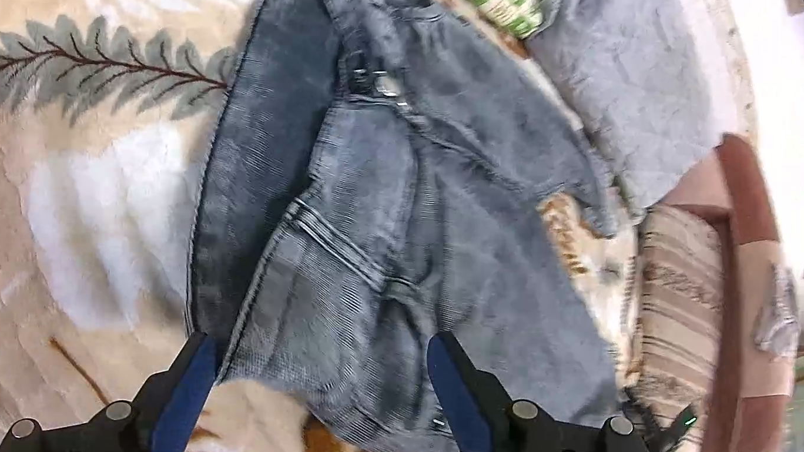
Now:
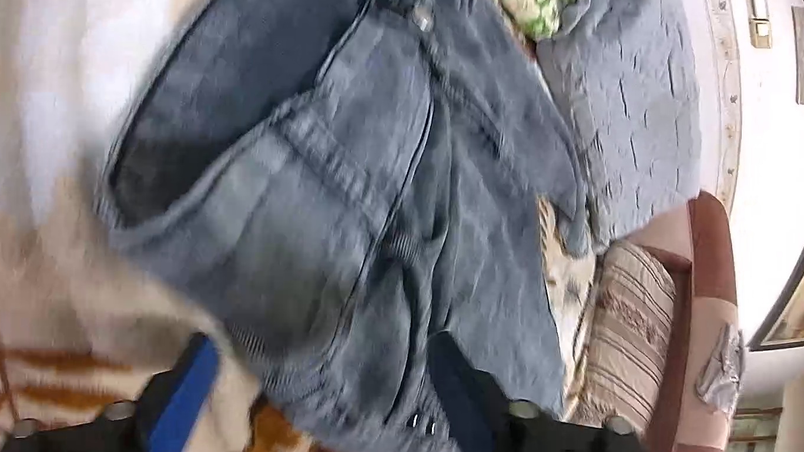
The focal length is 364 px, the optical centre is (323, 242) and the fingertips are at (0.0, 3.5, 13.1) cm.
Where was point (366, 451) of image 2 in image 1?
out of view
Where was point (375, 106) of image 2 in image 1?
[360, 186]
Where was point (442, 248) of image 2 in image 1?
[440, 282]
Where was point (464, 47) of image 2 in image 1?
[442, 87]
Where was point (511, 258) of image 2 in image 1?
[524, 265]
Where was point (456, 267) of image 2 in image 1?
[456, 294]
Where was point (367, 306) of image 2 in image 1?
[377, 342]
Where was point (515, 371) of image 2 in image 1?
[547, 366]
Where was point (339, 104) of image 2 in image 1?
[331, 194]
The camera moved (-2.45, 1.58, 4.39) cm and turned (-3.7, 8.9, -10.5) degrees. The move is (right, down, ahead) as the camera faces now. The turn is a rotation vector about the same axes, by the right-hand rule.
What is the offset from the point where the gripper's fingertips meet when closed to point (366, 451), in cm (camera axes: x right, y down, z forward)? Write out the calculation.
Match in image 1: out of view, so can't triangulate
Depth by eye ≈ 13.1 cm
Right of the camera ≈ 1.8 cm
Down from the camera ≈ 8.6 cm
Offset = (right, down, depth) − fingertips = (1.8, 8.6, 13.1) − (0.0, 3.5, 13.1) = (1.8, 5.1, 0.0) cm
Would closing now pinch that exact spot? no
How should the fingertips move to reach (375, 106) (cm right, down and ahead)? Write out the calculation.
Match in image 1: (360, 186)
Lens distortion: small
Corrected for the turn = (360, 186) rotated by (3.7, -8.9, 10.5) degrees = (316, 165)
Disparity in x = 316 − 375 = -59 px
Pixels from centre = 316 − 323 = -7 px
Depth = (focal length × move right − pixels from centre × move ahead) ÷ disparity = (364 × (-2.45) − (-7) × 4.39) ÷ (-59) = (-891.8 − (-30.73)) ÷ (-59) = -861.07 ÷ (-59) = 14.6 cm
Right of the camera ≈ 2.2 cm
Down from the camera ≈ -5.8 cm
Offset = (right, down, depth) − fingertips = (2.2, -5.8, 14.6) − (0.0, 3.5, 13.1) = (2.2, -9.3, 1.5) cm
Would closing now pinch that exact spot? no
